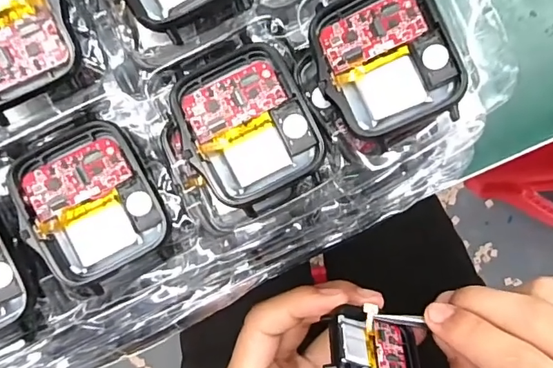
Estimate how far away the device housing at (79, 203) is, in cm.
14.5
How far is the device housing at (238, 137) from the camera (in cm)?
14.7
